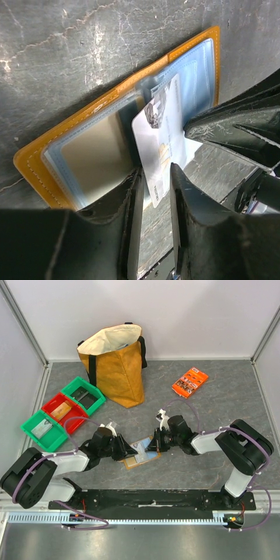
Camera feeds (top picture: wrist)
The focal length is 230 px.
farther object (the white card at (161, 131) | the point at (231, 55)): the point at (231, 55)
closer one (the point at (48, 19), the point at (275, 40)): the point at (48, 19)
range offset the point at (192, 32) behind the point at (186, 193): 0.063 m
